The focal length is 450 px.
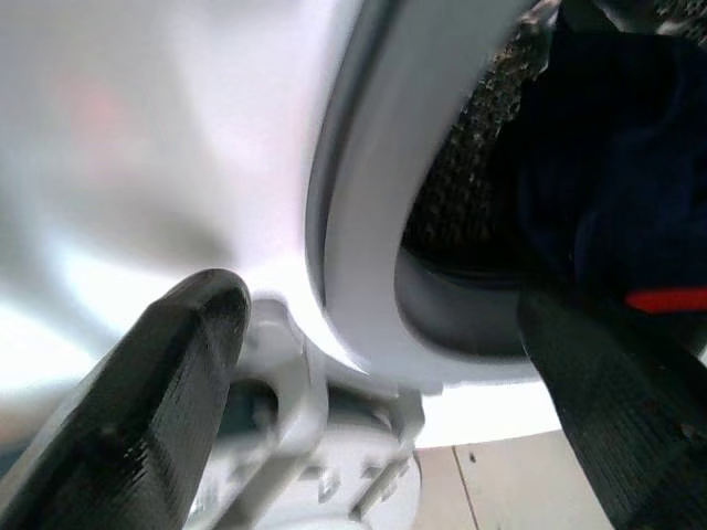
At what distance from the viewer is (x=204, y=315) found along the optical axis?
0.073 metres

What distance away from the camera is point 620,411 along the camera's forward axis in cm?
6.6

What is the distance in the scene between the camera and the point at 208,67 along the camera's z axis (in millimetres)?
93

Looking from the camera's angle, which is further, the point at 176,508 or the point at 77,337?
the point at 77,337

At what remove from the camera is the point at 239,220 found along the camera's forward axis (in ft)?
0.431

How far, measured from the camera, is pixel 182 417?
0.214 feet

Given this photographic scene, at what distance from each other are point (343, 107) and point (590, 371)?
79 millimetres

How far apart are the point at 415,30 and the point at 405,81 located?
0.010 m

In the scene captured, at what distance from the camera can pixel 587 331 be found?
0.242ft

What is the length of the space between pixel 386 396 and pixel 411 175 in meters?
0.148

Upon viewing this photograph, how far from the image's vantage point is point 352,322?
0.160 meters

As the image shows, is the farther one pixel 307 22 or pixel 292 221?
pixel 292 221

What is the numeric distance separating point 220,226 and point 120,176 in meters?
0.032

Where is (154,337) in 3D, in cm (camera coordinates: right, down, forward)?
(-2.9, 1.0, 6.5)

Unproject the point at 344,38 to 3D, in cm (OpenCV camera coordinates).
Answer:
(-0.3, -5.1, 10.0)

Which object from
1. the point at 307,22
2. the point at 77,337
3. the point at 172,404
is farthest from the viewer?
the point at 77,337

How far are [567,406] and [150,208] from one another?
10.5 centimetres

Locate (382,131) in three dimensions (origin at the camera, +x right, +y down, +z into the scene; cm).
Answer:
(0.6, -3.2, 10.5)

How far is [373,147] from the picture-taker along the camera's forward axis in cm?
10.8

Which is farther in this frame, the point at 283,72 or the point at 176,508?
the point at 283,72

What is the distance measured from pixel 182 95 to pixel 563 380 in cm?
9.6

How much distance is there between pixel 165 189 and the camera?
112 millimetres

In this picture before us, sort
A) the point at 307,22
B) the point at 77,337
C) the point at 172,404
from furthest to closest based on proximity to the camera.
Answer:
the point at 77,337
the point at 307,22
the point at 172,404
